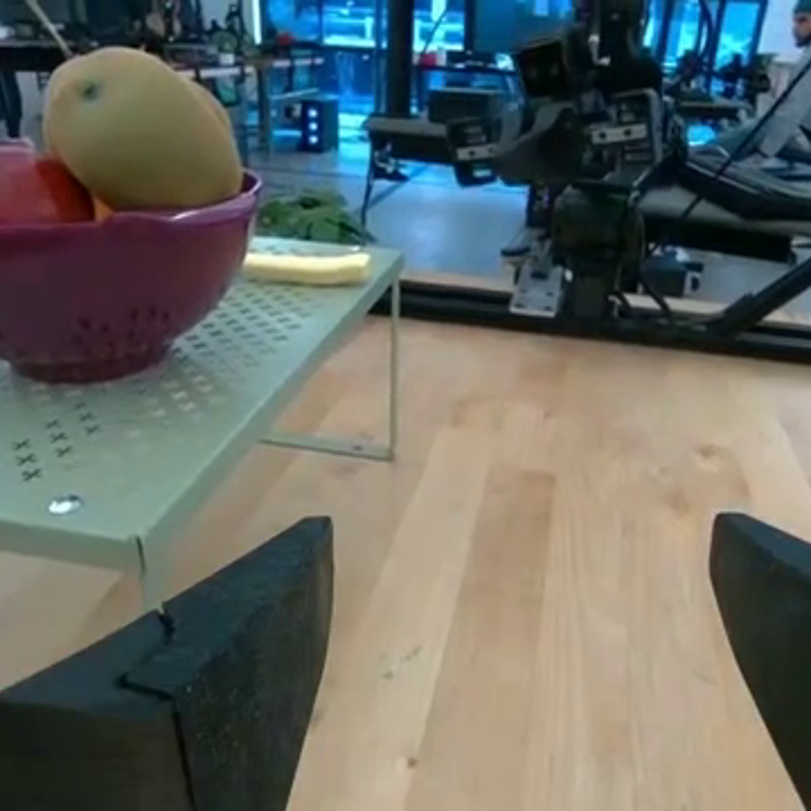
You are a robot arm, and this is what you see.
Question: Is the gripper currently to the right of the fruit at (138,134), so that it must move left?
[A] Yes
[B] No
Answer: [A] Yes

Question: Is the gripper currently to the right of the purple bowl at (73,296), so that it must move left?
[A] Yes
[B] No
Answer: [A] Yes

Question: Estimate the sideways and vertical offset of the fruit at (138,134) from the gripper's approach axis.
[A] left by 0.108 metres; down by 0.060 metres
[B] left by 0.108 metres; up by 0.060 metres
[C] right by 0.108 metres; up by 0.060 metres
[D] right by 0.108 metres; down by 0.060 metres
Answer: [B] left by 0.108 metres; up by 0.060 metres

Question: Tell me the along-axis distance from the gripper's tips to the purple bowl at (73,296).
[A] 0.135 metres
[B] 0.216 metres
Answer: [A] 0.135 metres

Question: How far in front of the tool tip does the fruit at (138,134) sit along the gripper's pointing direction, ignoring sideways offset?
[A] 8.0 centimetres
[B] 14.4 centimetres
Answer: [B] 14.4 centimetres

